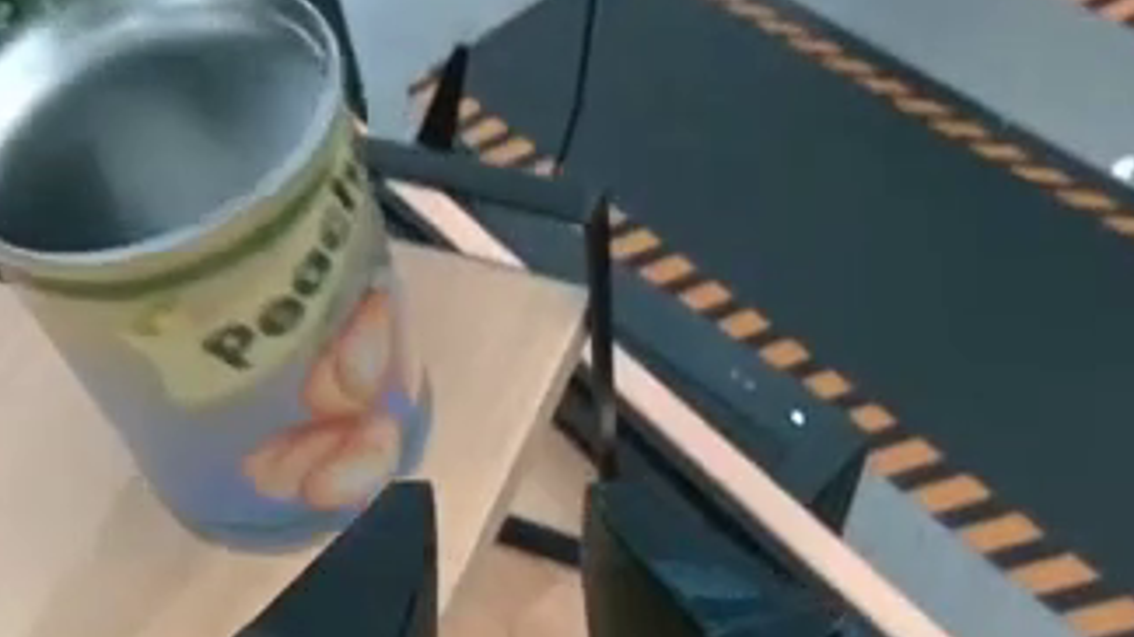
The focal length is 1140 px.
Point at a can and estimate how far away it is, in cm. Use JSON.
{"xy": [222, 292], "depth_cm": 17.2}
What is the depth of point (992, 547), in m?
1.228
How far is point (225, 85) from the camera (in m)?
0.188
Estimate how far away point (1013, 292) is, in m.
1.411
